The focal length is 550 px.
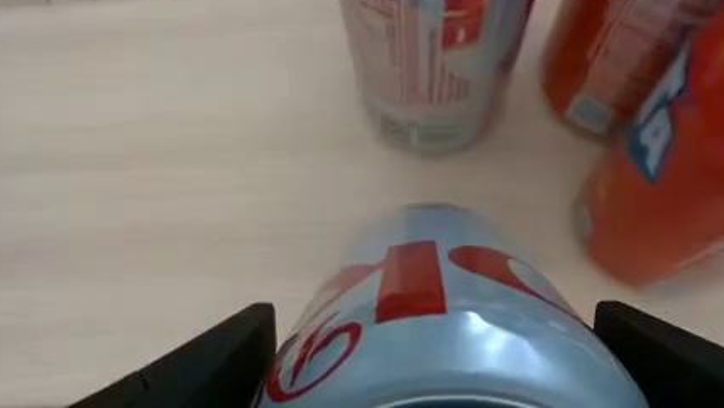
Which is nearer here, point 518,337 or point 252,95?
point 518,337

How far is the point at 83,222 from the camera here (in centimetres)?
25.8

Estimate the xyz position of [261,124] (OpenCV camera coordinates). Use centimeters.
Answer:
(-4.7, -3.7, 26.4)

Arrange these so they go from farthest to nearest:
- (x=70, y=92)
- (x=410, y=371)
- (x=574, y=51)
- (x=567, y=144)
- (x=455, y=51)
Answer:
1. (x=70, y=92)
2. (x=567, y=144)
3. (x=574, y=51)
4. (x=455, y=51)
5. (x=410, y=371)

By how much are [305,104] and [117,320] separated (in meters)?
0.13

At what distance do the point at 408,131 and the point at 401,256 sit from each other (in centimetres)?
13.6

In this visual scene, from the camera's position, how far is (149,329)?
0.784 ft

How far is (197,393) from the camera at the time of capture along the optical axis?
0.235 feet

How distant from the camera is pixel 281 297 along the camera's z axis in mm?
238

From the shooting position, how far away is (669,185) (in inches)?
5.91

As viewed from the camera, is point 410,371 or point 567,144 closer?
point 410,371

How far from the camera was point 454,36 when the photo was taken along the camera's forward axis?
0.552 ft

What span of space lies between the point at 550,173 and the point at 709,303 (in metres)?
0.09

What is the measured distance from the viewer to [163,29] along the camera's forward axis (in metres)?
0.28

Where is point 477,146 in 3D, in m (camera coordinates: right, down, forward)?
(0.053, -0.026, 0.250)

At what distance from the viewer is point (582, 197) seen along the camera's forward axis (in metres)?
0.23

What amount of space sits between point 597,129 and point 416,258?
168mm

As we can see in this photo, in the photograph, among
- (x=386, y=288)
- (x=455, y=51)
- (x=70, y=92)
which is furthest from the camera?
(x=70, y=92)

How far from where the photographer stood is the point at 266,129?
0.864ft

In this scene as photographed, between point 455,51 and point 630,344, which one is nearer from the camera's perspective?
point 630,344

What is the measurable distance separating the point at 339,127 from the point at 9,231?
0.526 feet

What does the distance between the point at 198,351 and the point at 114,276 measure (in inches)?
7.39

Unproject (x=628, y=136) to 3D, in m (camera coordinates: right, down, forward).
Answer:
(0.085, -0.022, 0.172)
